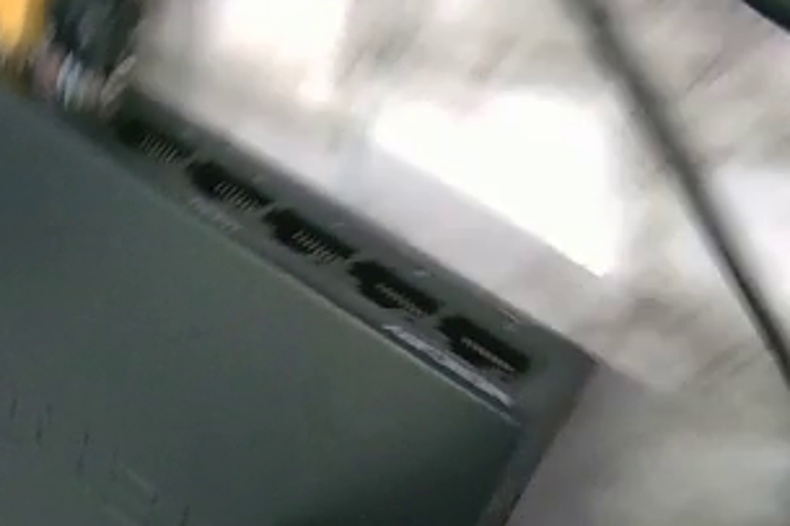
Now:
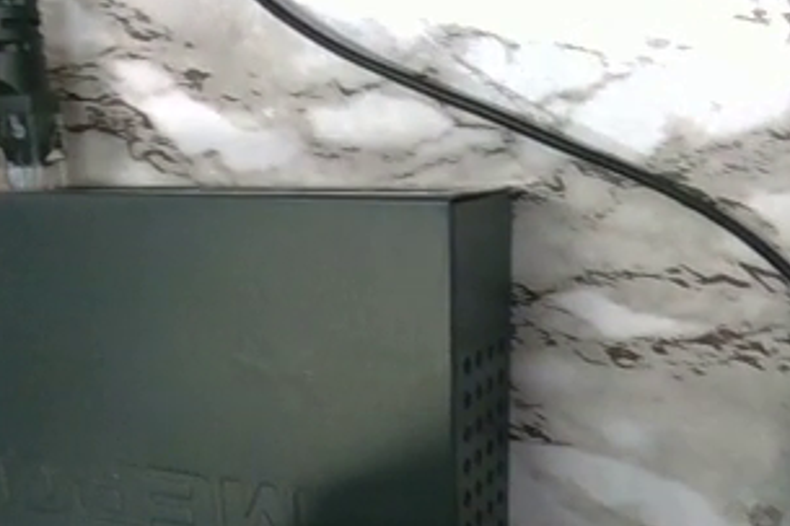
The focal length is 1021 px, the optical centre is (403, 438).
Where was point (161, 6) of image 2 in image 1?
out of view
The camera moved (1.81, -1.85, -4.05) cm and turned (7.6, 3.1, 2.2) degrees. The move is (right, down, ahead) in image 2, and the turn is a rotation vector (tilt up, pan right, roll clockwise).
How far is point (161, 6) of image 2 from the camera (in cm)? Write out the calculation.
Same point in image 1: out of view, so can't triangulate
Estimated depth ≈ 17.1 cm
